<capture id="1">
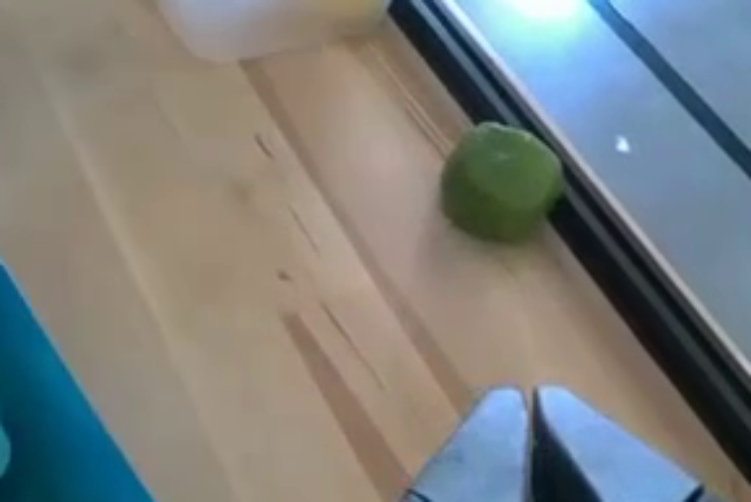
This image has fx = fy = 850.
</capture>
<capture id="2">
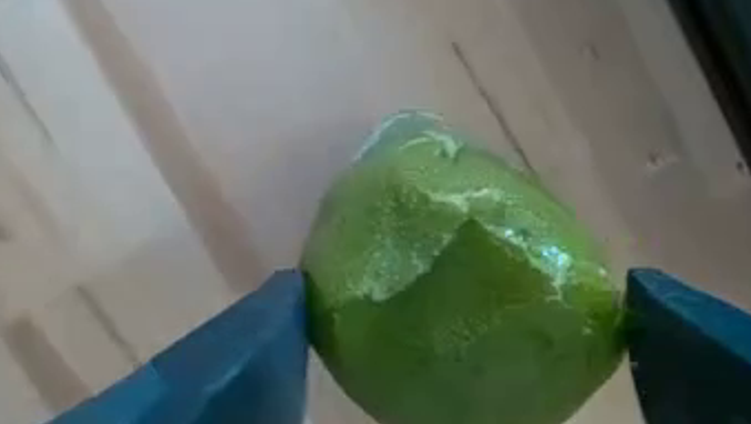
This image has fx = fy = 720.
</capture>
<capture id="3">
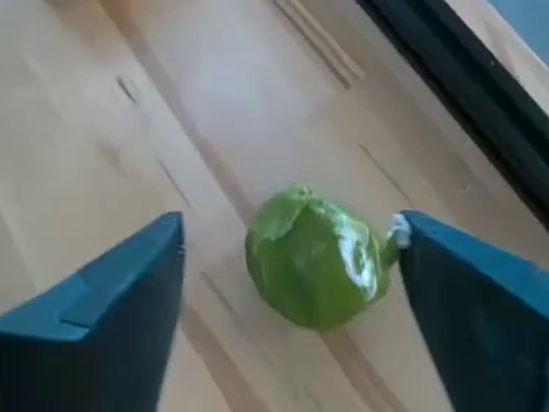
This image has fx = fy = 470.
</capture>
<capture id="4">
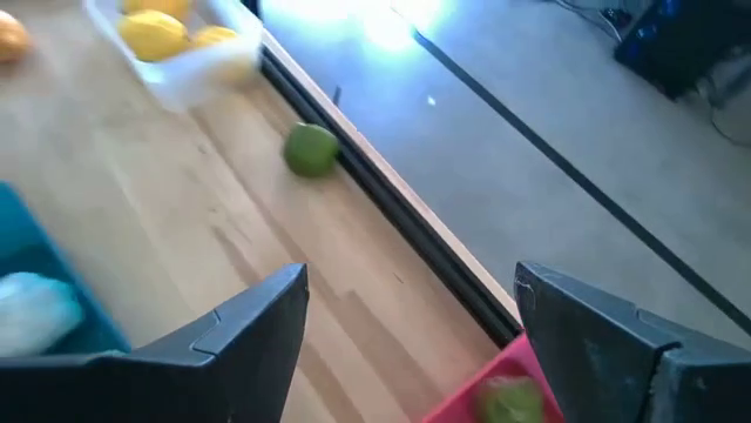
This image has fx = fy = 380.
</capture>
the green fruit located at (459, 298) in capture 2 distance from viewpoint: 9.4 centimeters
